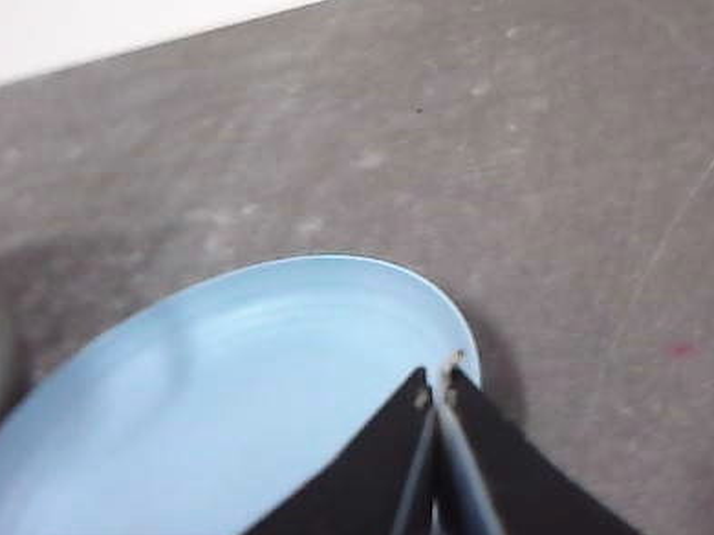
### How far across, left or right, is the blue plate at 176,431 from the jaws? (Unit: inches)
My estimate is 4.1 inches to the left.

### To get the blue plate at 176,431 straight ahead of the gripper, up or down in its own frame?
The gripper should go down.

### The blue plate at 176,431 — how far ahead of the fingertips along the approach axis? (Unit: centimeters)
About 16.6 centimeters, forward only.

